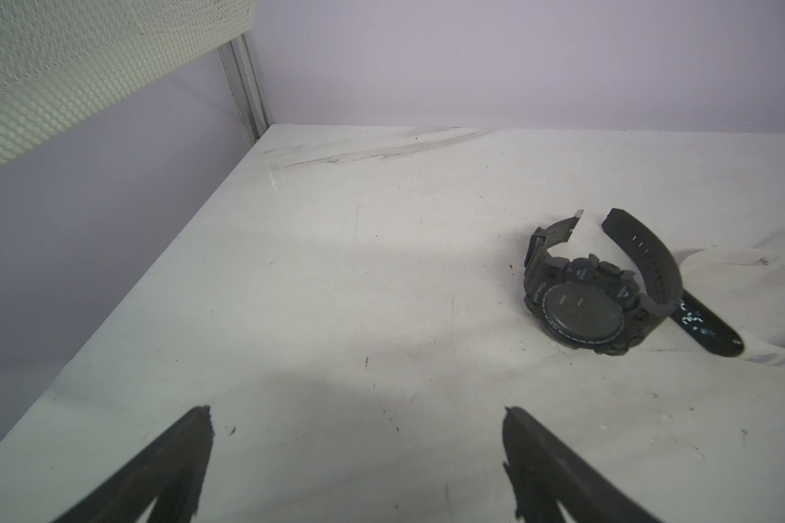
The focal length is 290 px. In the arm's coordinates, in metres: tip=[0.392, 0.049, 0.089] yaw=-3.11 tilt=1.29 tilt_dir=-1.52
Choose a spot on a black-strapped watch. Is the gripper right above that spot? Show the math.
Black-strapped watch: at (588, 303)
Going straight down, the gripper lands at: (372, 481)
Gap right in the picture ≈ 0.122 m
Gap up in the picture ≈ 0.064 m
Picture right, in the arm's axes = (cos(yaw), sin(yaw)) = (cos(-3.11), sin(-3.11)) = (-1.000, -0.032)
Picture up, in the arm's axes = (-sin(yaw), cos(yaw)) = (0.032, -1.000)
Move = gap right * picture right + gap up * picture up = 0.122 * (-1.000, -0.032) + 0.064 * (0.032, -1.000) = (-0.120, -0.068) m
New position = tip + move = (0.392, 0.049) + (-0.120, -0.068) = (0.272, -0.019) m
Distance to move = sqrt((-0.120)^2 + (-0.068)^2) = 0.138 m
Lined up (within 0.02 m)? 0.138 >= 0.02, so no
